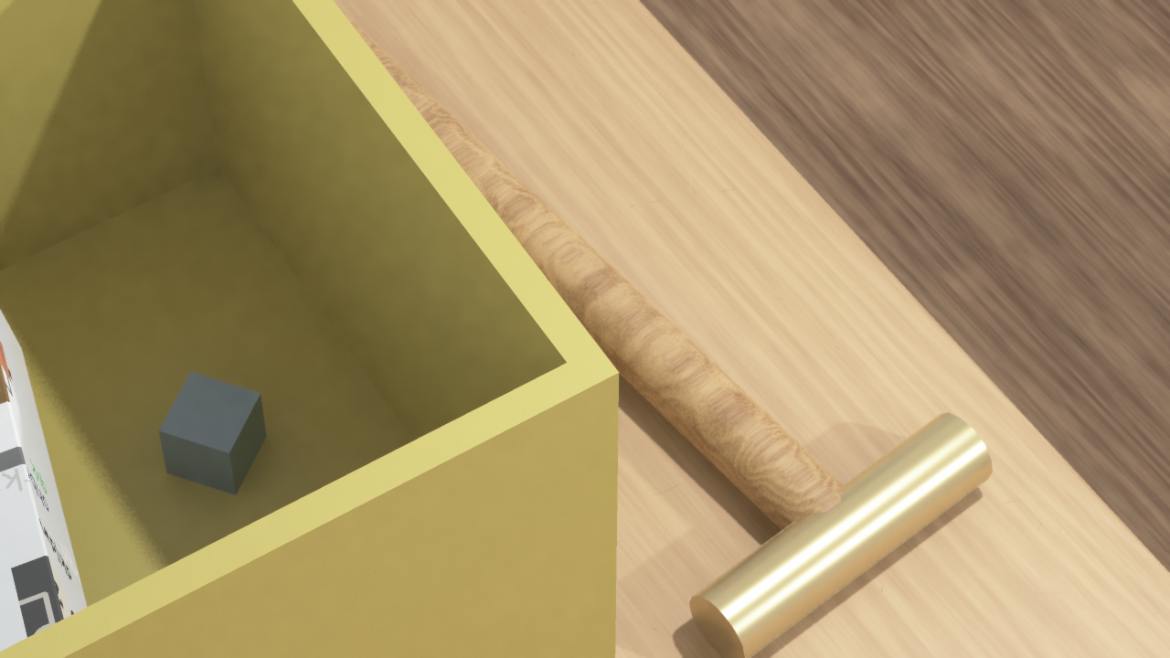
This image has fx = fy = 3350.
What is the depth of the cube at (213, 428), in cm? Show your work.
True size ~ 3.5 cm
Edges: (197, 481), (228, 384)
Size in the image = sqrt((228 - 197)**2 + (481 - 384)**2) = 102 px
Distance = focal length * true size / size in the image = 3350 * 3.5 / 102 = 115.0 cm
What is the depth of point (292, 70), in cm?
106.0
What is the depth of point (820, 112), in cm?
220.0
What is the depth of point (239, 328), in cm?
115.9
